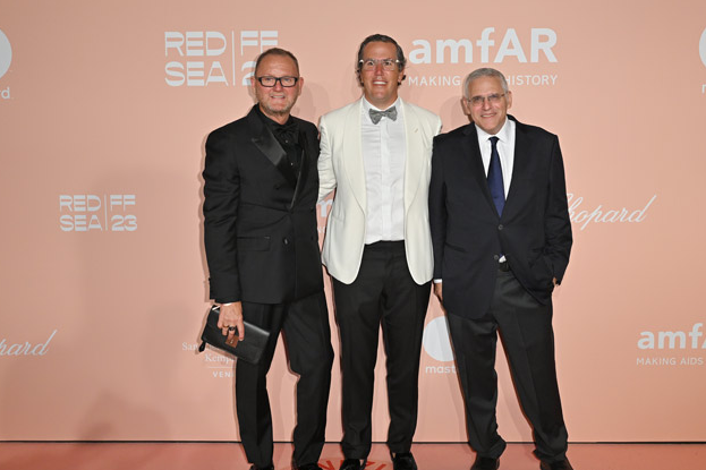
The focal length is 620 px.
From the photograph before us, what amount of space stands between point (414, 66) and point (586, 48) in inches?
35.3

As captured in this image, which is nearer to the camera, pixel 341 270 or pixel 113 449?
pixel 341 270

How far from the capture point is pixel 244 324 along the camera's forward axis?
2.75 metres

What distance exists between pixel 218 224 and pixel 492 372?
143cm

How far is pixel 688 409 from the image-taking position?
3357mm

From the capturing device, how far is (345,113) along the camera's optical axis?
9.36ft

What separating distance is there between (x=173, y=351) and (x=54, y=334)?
0.67m

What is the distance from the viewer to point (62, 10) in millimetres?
3271

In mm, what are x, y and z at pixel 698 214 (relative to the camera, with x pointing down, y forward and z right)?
(-108, 3221, 1829)

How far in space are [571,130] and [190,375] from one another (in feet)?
8.02

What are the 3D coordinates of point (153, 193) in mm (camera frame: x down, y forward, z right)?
(-227, 3372, -1069)

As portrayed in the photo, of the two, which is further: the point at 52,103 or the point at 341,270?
the point at 52,103

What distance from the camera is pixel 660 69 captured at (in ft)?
10.3

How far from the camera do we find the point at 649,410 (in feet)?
11.1

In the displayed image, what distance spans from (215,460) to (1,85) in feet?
7.51

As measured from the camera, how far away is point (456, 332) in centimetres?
288

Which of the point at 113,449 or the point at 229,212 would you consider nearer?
the point at 229,212

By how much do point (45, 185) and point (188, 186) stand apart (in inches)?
30.4

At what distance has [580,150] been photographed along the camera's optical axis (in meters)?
3.21

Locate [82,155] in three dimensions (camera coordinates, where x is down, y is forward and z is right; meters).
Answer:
(-0.43, 3.37, -1.45)

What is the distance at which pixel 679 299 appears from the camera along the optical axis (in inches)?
129
